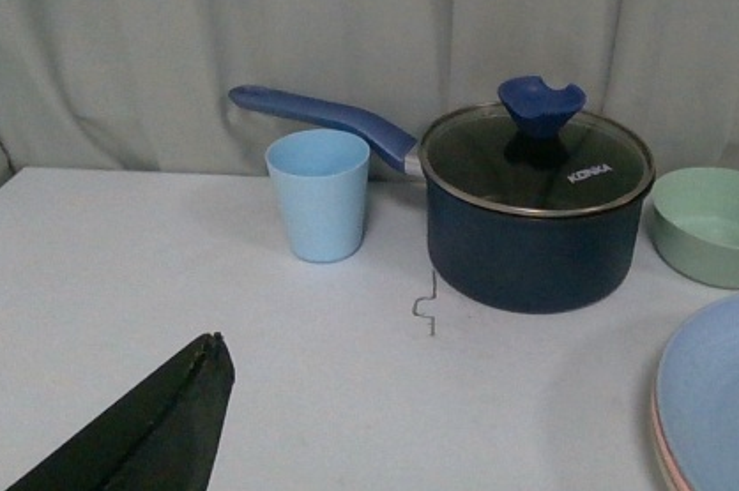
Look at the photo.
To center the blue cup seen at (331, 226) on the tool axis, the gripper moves 8.9 centimeters left and 21.8 centimeters down.
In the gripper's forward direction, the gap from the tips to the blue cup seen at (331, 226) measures 36.9 centimeters.
